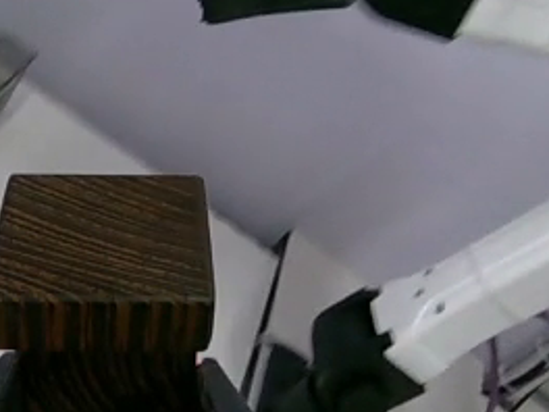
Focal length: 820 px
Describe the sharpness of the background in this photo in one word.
Blurry

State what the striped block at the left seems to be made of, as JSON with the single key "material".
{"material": "wood"}

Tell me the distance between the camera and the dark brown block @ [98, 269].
0.105 m

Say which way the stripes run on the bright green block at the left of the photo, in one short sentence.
The block at the left is dark brown, not bright green, and the stripes on its top run roughly from side to side.

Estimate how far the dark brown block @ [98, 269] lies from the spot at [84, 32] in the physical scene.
0.767 m

